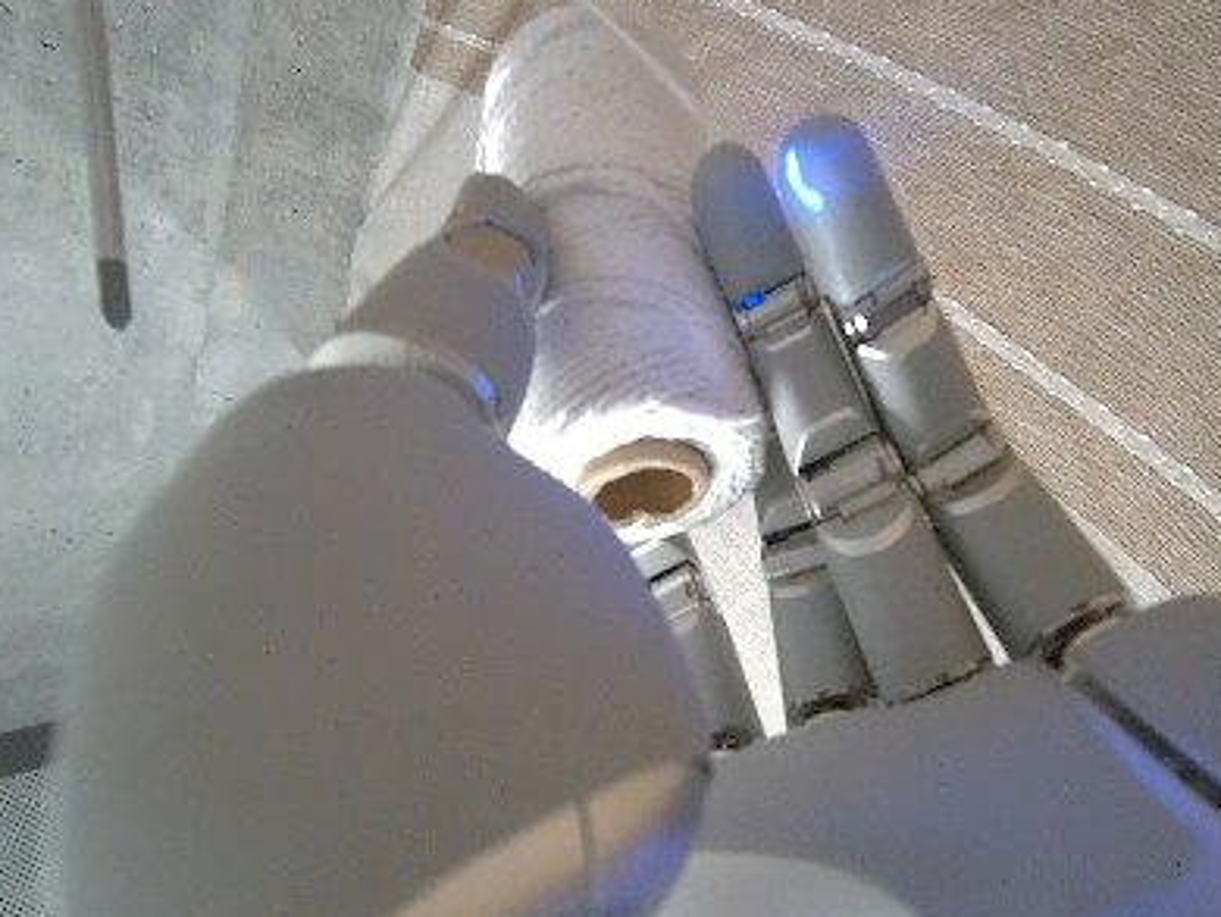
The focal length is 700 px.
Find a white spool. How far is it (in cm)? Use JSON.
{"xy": [640, 427], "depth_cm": 11.0}
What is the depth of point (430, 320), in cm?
8.5
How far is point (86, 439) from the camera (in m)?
0.96
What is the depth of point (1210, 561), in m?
0.42
